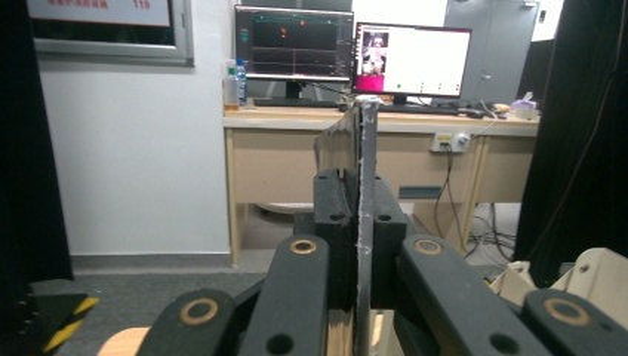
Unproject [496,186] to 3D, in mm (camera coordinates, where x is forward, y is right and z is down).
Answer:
(1634, 930, 42)

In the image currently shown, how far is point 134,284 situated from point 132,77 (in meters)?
0.90

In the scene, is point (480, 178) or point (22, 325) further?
point (480, 178)

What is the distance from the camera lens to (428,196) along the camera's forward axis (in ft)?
5.28

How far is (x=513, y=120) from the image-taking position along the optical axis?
5.161ft

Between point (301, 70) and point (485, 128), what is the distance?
3.194ft

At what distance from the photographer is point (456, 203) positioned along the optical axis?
5.419 feet

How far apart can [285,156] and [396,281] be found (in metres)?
1.40

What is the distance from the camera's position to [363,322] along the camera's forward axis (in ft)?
0.25

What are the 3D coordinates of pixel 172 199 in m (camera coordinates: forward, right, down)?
(1.442, -0.641, 0.097)

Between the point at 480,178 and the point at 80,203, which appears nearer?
the point at 80,203

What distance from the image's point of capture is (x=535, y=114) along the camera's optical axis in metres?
1.69

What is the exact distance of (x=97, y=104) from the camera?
4.212 feet

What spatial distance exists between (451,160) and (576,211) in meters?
0.53

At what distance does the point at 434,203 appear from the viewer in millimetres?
1659

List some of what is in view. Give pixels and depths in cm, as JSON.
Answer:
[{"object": "thin book", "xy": [365, 171], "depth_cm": 7.5}]

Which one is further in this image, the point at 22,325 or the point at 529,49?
the point at 529,49

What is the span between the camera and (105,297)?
4.435ft
